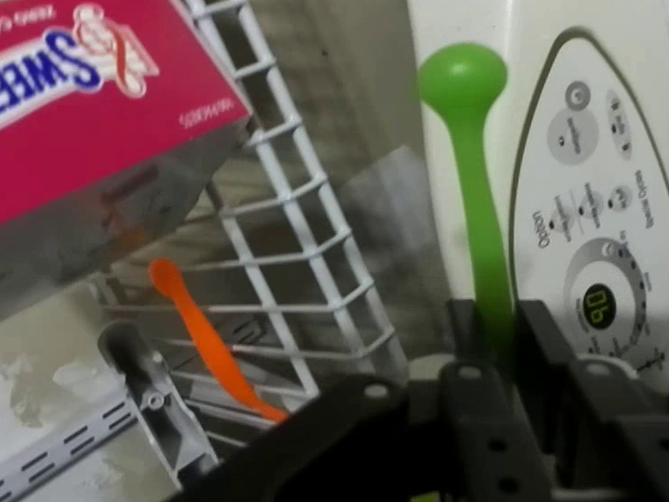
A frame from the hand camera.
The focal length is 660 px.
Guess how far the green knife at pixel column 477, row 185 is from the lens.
166 millimeters
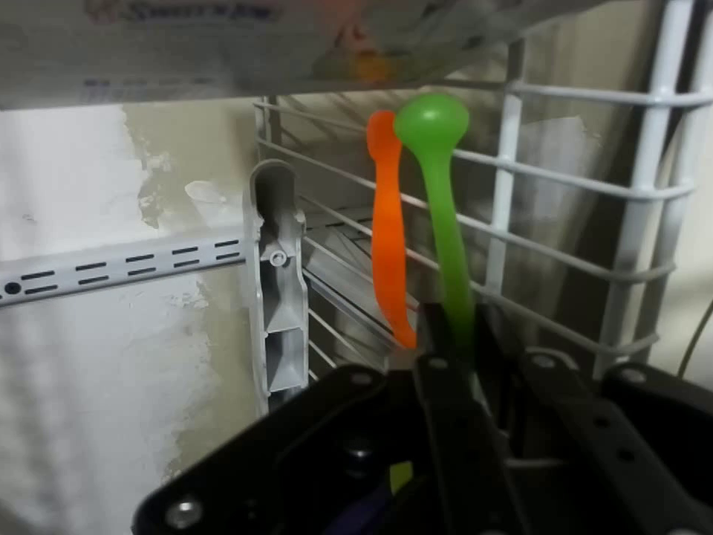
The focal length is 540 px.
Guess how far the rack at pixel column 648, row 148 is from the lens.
146 millimeters
